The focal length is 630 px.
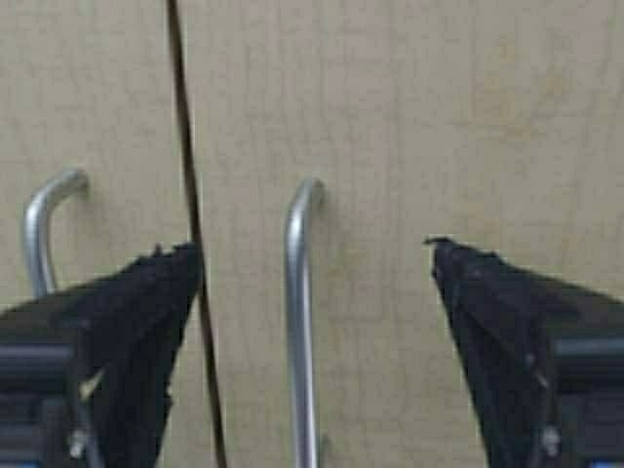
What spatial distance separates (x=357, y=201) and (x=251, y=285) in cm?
5.1

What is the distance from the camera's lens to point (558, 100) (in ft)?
0.622

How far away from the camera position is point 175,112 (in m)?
0.214

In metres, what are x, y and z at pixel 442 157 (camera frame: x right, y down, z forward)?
(0.033, -0.020, 0.201)

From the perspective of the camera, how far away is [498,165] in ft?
0.653

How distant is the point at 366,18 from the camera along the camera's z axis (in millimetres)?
190

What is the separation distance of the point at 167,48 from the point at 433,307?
12.6 cm

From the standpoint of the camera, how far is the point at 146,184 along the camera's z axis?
226mm

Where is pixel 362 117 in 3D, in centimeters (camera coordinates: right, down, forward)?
(0.8, -3.3, 20.1)

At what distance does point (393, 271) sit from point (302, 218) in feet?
0.152

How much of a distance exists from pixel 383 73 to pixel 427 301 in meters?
0.080

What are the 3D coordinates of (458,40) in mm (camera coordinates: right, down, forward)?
(36, -54, 188)

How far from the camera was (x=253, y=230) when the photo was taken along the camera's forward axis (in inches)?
8.65

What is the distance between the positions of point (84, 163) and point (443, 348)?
0.479 feet

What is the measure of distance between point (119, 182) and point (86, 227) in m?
0.024

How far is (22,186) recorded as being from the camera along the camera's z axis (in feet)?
0.772

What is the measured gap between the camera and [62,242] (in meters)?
0.240

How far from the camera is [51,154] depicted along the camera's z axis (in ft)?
0.748
